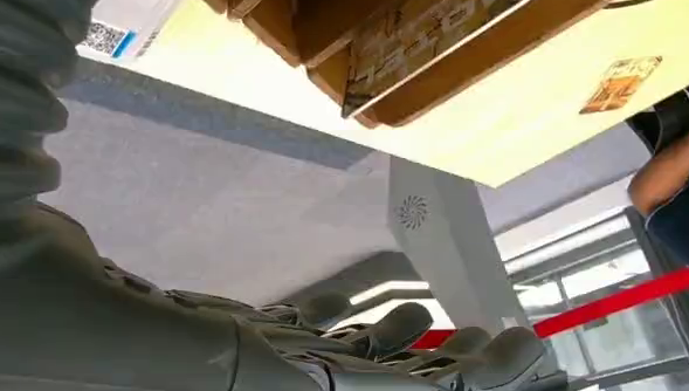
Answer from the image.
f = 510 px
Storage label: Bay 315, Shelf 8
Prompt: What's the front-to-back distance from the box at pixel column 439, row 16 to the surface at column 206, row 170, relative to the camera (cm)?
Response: That's about 180 cm.

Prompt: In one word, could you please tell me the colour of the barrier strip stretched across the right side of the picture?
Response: Red

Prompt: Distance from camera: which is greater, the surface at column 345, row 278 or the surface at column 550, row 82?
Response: The farther one is the surface at column 345, row 278.

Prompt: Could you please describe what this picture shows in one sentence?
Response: A grey robotic hand reaches in below a pale yellow tabletop that holds a brown open container, with a grey floor, a barrier strip and windows in the background.

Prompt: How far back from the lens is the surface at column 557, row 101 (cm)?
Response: It's 44 cm away.

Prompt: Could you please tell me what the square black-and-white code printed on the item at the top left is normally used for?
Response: It is normally scanned with a device to read the information it holds.

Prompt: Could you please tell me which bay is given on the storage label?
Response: Bay 315

